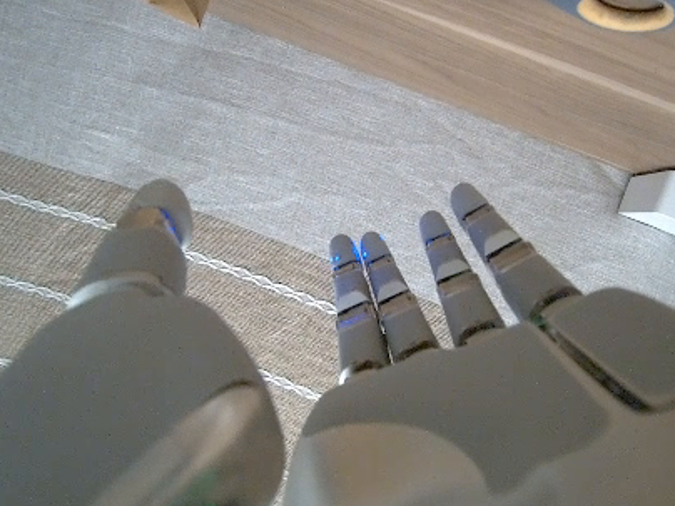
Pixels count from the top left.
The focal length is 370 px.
Measure the straight-line distance from the surface at (662, 129) to the surface at (637, 127).

1.9 cm

Would you say the surface at (353, 147) or the surface at (662, 129) is farther from the camera?

The surface at (353, 147)

which one is more distant the surface at (650, 55) or the surface at (249, 42)

The surface at (249, 42)

In this picture, how far from the camera is the surface at (440, 99)?

44.0 cm

